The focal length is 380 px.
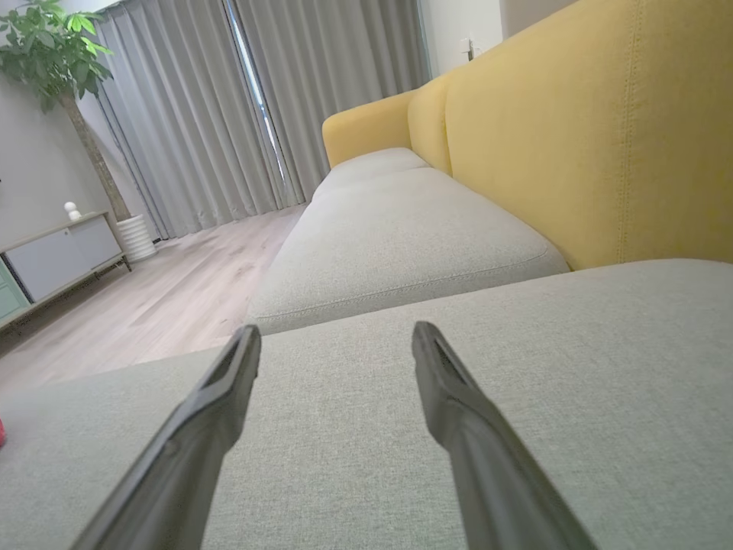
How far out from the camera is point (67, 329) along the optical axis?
1.880 metres

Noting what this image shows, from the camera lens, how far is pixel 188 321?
156.6cm

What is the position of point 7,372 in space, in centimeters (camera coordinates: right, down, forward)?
(-165.3, 44.2, 151.9)

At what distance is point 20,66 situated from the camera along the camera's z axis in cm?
243.2

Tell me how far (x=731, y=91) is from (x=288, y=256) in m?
0.712

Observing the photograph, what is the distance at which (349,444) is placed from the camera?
0.833ft

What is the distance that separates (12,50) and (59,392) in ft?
10.731

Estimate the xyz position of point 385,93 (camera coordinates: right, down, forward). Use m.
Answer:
(0.157, -1.556, 3.387)

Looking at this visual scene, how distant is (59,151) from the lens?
275.7cm

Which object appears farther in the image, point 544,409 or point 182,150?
point 182,150

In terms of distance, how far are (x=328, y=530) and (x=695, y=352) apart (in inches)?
11.23

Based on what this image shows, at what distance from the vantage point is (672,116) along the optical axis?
47.8cm

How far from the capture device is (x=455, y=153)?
141.7 cm

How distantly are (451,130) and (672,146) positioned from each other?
1028mm

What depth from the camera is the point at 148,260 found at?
9.932 feet

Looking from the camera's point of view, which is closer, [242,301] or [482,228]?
[482,228]

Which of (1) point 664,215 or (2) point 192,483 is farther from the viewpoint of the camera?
(1) point 664,215
